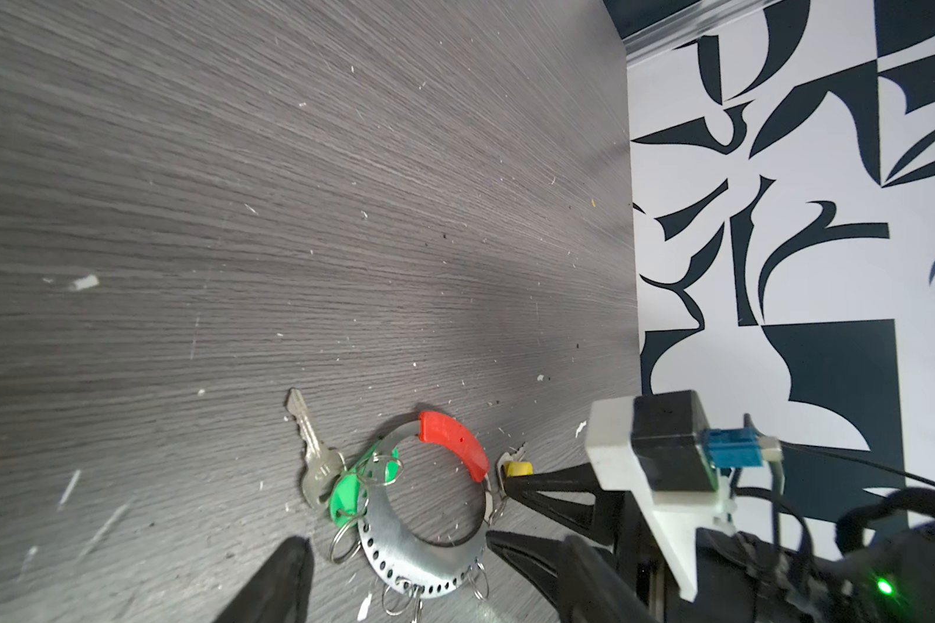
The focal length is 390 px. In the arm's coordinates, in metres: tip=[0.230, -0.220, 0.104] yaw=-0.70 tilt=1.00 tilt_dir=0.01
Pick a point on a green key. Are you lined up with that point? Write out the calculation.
Green key: pixel (345, 493)
Spot straight below the gripper: (426, 563)
Gap right in the image ≈ 0.050 m (measured parallel to the ground, though from here the point appears left of the landing spot)
Gap up in the image ≈ -0.008 m (measured parallel to the ground, though from here the point appears above the landing spot)
Image right, in the arm's axes = (cos(yaw), sin(yaw)) = (cos(-0.70), sin(-0.70)) = (0.765, -0.644)
Image up, in the arm's axes = (-sin(yaw), cos(yaw)) = (0.644, 0.765)
Move = gap right × image right + gap up × image up = 0.050 × (0.765, -0.644) + (-0.008) × (0.644, 0.765) = (0.033, -0.038) m
New position = tip + move = (0.230, -0.220) + (0.033, -0.038) = (0.263, -0.258) m
Distance to move = √(0.033² + (-0.038)²) = 0.050 m
Lined up (within 0.02 m)? 0.050 ≥ 0.02, so no
